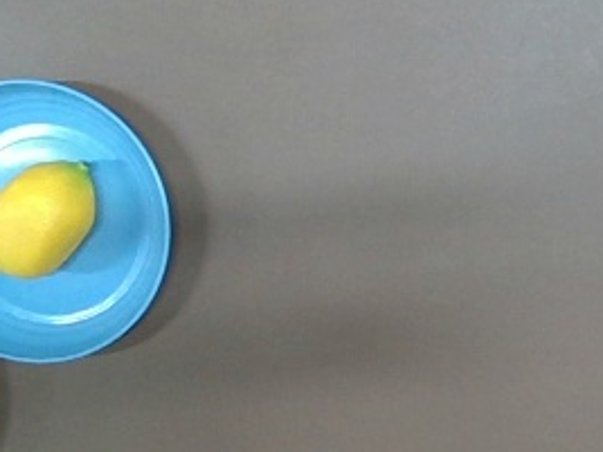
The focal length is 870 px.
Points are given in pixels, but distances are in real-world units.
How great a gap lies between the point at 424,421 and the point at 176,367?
0.605 ft

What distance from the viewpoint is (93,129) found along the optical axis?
0.632 m

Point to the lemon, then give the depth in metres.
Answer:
(34,219), 0.591 metres

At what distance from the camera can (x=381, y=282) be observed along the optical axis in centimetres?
61.5

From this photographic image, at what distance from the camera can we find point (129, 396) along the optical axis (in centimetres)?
67.0

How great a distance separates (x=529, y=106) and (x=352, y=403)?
0.247 meters

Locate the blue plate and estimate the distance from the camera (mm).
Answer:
(122, 293), 643 mm

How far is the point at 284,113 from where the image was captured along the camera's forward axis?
61.2 centimetres

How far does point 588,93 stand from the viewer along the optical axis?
1.849 feet

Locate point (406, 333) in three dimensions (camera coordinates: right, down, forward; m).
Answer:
(0.075, 0.076, 0.617)

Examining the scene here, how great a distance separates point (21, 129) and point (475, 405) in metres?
0.375

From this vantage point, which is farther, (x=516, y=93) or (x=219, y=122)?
(x=219, y=122)

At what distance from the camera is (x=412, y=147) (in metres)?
0.596

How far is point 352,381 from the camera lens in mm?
631

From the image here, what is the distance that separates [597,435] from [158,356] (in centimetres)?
32.2

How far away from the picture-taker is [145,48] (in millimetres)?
627

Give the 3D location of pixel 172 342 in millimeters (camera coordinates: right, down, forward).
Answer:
(-91, 85, 656)

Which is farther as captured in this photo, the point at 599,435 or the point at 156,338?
the point at 156,338

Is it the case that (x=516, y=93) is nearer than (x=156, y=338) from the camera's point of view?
Yes
